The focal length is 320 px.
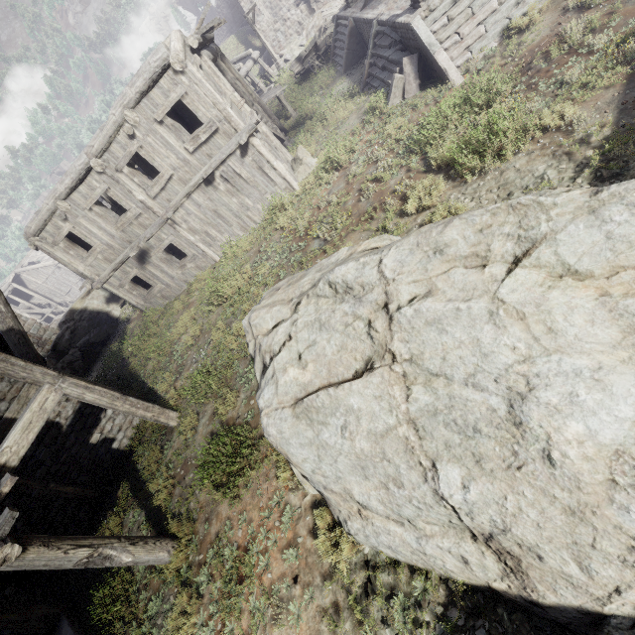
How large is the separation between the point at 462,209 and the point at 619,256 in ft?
13.2

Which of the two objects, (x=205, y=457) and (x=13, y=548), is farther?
(x=205, y=457)

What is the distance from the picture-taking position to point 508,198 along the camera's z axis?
5945 mm

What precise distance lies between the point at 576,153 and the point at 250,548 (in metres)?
8.86

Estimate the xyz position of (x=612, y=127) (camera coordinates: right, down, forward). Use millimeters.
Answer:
(4910, -3160, 5281)

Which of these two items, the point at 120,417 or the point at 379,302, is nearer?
the point at 379,302

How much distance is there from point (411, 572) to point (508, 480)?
6.89 ft

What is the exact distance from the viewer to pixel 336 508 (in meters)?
4.38

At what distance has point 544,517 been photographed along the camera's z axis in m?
2.64

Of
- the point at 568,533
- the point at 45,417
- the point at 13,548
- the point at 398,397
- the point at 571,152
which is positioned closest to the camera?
the point at 568,533

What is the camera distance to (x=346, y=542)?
447cm

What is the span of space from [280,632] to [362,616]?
1396mm

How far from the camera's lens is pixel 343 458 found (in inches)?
156

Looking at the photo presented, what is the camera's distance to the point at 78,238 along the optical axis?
14055mm

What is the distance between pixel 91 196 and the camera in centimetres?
1155

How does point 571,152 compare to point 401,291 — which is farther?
point 571,152

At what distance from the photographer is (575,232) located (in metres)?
2.79

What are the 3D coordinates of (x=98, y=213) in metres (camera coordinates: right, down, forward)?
(-8.32, -3.94, 12.08)

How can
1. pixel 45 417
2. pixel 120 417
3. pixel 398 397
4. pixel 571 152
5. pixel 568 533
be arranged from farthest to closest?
1. pixel 120 417
2. pixel 45 417
3. pixel 571 152
4. pixel 398 397
5. pixel 568 533

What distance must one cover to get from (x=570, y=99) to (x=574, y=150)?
1.32 metres

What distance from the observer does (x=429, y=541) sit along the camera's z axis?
3.54 meters

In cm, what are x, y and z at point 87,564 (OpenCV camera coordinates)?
(-388, 416, 536)

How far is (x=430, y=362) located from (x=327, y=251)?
5.85m
